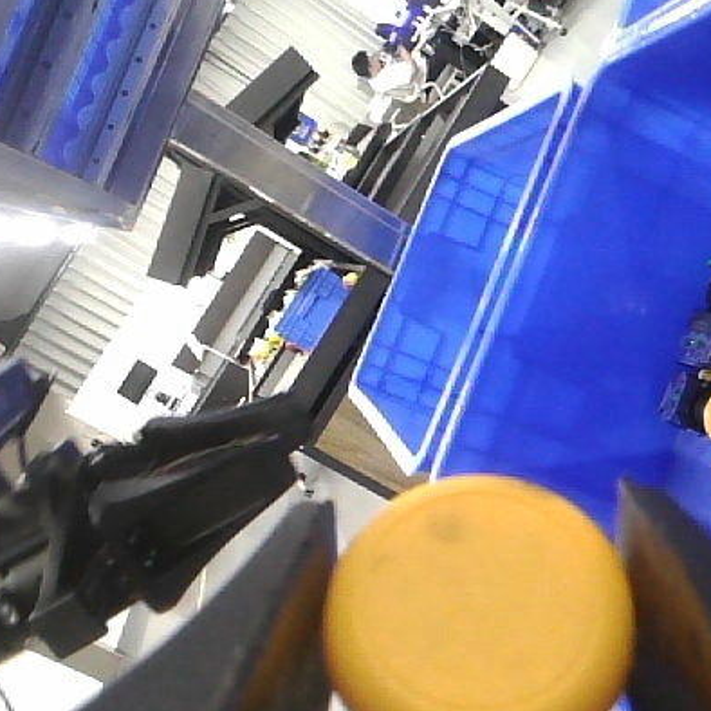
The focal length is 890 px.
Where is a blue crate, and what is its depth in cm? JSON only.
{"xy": [484, 192], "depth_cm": 104.9}
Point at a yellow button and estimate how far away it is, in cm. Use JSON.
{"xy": [479, 609], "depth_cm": 10.5}
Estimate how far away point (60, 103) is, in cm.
65.3
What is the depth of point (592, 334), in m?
0.609
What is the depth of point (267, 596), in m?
0.087
